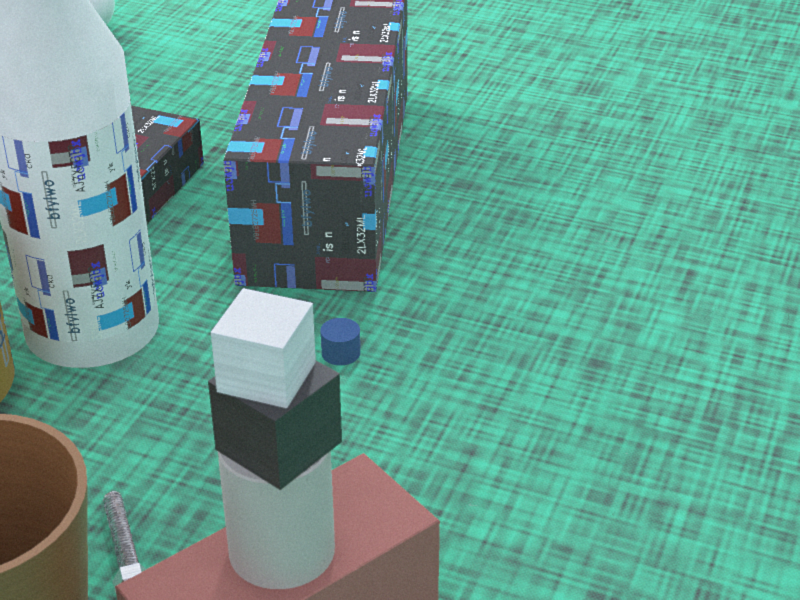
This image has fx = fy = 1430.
Of the two, the cube at (279, 429) and the bolt at (121, 538), which is closest to the camera? -> Closer: the cube
Distance from the bolt at (121, 538) to the cube at (279, 429)? -> They're about 0.144 meters apart.
Could you estimate how far the cap at (340, 341) is from the camera? -> Roughly 0.644 meters from the viewpoint.
Check if point (248, 533) is closer to camera than point (379, 117). (Y/N) -> Y
So how far away from us is point (383, 72) in this picture? -> 0.724 meters or so.
distance camera point (315, 399) -> Depth: 0.449 meters.
From the camera, how far is point (576, 527)? -> 0.571 meters, roughly.
